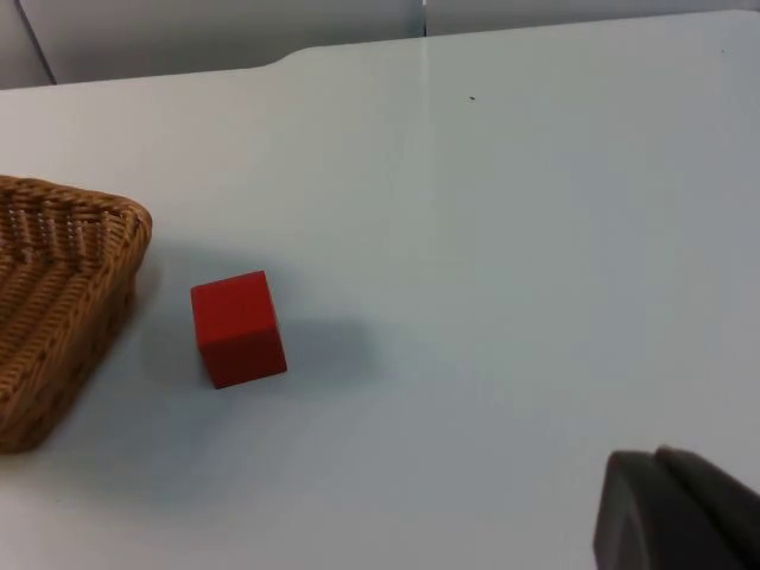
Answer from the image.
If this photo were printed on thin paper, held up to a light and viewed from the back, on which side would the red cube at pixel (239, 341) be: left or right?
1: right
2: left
1: right
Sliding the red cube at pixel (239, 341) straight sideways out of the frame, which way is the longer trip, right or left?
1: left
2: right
2: right
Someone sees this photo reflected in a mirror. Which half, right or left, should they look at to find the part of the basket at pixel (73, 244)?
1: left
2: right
2: right
